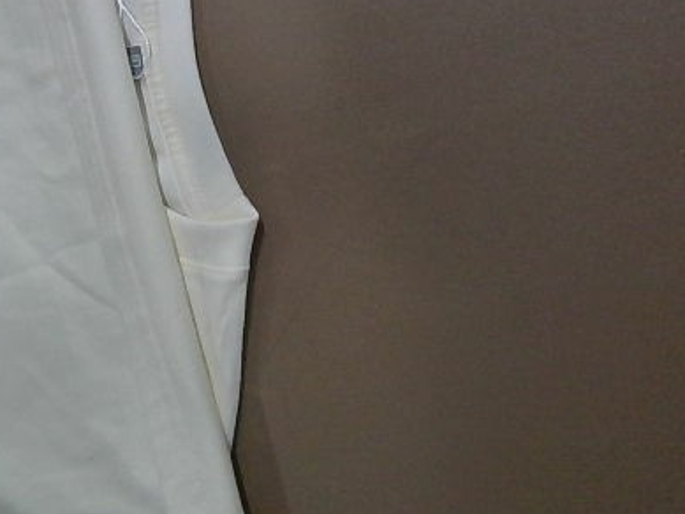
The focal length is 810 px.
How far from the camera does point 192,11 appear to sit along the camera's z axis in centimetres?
34.8

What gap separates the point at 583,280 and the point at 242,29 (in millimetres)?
170

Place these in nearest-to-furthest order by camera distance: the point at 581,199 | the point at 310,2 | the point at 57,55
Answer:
the point at 581,199 → the point at 310,2 → the point at 57,55

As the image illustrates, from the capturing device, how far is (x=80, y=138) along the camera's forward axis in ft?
1.231

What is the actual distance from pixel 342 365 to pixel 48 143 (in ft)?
0.591

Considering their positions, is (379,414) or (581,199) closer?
(581,199)

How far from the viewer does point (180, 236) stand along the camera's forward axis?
361 mm

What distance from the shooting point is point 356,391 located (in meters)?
0.338

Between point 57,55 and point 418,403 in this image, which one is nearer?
point 418,403

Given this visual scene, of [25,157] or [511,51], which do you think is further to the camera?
[25,157]

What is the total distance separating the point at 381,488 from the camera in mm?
338

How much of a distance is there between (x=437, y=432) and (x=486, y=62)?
0.142m

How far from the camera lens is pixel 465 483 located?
0.324 m

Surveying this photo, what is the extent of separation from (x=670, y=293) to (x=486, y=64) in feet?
0.334

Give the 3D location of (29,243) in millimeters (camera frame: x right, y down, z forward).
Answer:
(-157, -6, 397)

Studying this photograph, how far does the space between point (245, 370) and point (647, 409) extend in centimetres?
15.8

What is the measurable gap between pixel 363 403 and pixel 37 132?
0.205 m

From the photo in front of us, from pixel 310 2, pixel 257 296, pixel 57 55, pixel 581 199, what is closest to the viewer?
pixel 581 199

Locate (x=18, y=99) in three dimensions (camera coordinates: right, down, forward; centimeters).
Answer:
(-16.2, -7.8, 39.0)

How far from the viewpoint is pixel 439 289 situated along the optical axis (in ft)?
1.049

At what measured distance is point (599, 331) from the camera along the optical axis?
299 mm

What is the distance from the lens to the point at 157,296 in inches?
14.52

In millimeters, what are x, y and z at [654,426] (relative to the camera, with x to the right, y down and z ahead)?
(106, 58, 296)
